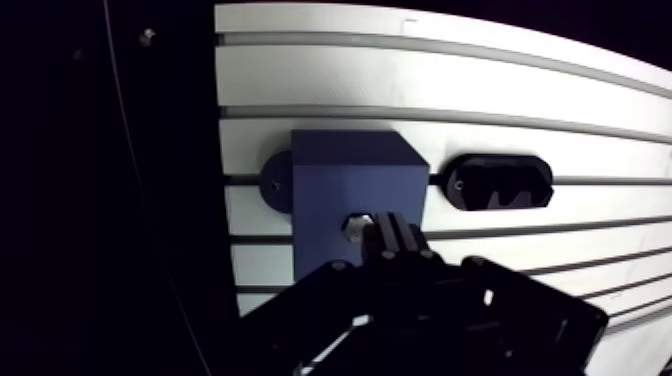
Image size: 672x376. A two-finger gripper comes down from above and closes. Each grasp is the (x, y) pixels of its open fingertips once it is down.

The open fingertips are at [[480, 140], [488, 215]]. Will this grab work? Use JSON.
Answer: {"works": true}

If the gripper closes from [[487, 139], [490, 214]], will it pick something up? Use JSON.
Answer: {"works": true}

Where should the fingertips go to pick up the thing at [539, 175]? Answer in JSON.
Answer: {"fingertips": [[491, 137], [500, 213]]}

